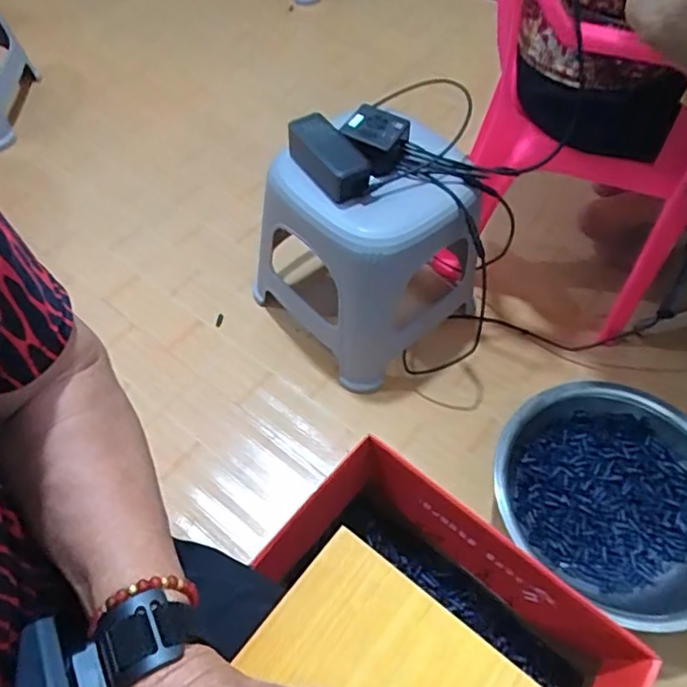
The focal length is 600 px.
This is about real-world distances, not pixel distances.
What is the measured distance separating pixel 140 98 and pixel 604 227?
1108mm

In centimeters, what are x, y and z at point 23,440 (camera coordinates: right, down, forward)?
(-17.9, 5.5, 33.6)

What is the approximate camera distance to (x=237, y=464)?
928 mm

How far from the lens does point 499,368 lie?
1.043 metres

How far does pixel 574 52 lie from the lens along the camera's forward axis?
725 mm

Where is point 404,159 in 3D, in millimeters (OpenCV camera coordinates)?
(87, -265, 863)

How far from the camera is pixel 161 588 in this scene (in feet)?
0.969

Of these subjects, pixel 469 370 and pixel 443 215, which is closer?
pixel 443 215

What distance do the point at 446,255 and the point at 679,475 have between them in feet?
1.711

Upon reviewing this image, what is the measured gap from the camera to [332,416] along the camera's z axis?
987 mm

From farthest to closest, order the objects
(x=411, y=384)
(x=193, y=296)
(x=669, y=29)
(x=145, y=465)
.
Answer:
(x=193, y=296) > (x=411, y=384) > (x=669, y=29) > (x=145, y=465)

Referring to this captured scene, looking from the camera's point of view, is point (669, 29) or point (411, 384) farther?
point (411, 384)

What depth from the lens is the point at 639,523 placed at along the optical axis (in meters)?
0.873

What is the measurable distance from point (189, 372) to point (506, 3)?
0.726m

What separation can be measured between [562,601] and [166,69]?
1.541 meters

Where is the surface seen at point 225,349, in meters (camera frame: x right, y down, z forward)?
(-0.204, 0.010, 1.037)

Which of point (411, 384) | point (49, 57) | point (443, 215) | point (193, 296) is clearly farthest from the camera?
point (49, 57)

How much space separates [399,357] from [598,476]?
0.357m

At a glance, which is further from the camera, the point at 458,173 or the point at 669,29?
the point at 458,173

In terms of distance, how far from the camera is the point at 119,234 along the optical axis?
47.88 inches

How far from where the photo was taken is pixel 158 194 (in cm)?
127.5

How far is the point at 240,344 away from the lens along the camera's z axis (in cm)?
104.4

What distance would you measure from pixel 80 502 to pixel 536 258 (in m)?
1.096
